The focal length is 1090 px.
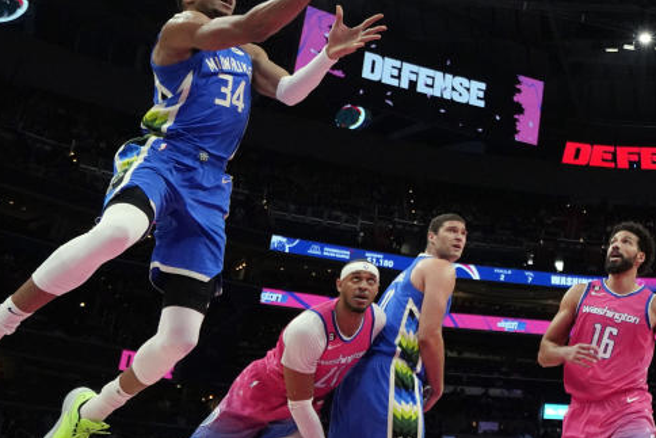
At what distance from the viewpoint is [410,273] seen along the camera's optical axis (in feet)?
19.8

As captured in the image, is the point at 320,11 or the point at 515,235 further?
the point at 515,235

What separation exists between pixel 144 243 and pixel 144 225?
975 inches

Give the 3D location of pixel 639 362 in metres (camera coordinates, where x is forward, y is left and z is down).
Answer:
(6.21, -1.81, 0.83)

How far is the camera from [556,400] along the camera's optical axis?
35765mm

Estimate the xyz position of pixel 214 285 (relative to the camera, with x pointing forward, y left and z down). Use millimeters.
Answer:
(5274, 540, 319)

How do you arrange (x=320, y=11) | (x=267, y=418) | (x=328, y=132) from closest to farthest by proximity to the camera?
(x=267, y=418) → (x=320, y=11) → (x=328, y=132)

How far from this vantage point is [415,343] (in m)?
5.97

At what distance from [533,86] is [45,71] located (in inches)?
573

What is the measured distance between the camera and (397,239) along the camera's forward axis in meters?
34.4

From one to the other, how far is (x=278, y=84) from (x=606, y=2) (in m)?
24.5

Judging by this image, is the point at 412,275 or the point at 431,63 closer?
the point at 412,275

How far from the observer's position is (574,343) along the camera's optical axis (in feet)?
21.2

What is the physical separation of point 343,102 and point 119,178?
2863cm

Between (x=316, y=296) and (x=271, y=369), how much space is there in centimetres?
2701

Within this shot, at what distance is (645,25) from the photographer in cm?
2889

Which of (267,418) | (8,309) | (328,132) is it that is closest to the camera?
(8,309)

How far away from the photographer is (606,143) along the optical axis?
38.0 m

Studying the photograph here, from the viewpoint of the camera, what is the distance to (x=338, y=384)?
5.82 meters

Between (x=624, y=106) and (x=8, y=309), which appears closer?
(x=8, y=309)

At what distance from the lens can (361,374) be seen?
19.0 ft

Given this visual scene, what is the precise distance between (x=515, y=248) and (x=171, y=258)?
103 feet

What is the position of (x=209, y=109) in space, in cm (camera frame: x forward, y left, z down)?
(514, 55, -51)
